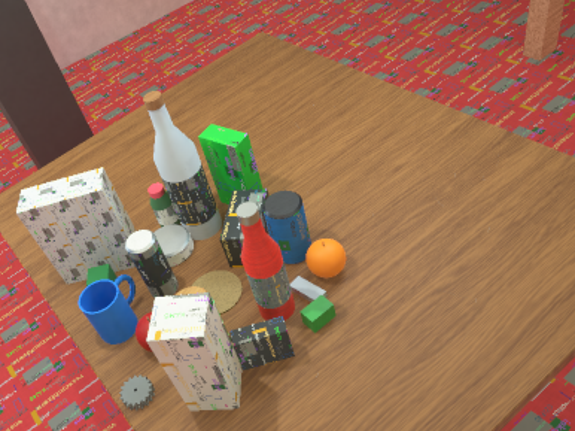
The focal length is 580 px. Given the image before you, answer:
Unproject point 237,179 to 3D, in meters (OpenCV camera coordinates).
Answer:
(-0.093, -0.066, 1.069)

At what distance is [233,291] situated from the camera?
3.244 feet

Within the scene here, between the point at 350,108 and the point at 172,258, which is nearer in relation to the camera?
the point at 172,258

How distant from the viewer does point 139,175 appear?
1276 mm

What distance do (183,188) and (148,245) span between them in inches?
5.31

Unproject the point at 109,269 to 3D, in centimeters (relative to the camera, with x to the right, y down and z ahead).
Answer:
(-32.8, 9.8, 103.1)

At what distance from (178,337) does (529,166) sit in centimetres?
72.1

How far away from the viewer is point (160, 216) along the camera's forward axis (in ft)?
3.624

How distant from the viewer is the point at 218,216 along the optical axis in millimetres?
1097

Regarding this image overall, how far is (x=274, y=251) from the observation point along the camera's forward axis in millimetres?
841

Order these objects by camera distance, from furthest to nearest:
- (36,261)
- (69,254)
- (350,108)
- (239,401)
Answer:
(350,108), (36,261), (69,254), (239,401)

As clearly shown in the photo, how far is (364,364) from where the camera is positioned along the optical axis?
33.69 inches

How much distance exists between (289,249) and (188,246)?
7.89 inches

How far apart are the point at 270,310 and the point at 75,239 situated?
38.0cm

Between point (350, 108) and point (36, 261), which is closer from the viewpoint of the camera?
point (36, 261)

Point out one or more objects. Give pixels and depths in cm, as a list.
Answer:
- can [288,225]: 94.3 cm
- bottle [264,266]: 83.5 cm
- gear [137,392]: 86.1 cm
- block [318,313]: 89.5 cm

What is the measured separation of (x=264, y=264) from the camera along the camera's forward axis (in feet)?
2.737

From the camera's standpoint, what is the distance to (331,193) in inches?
44.32
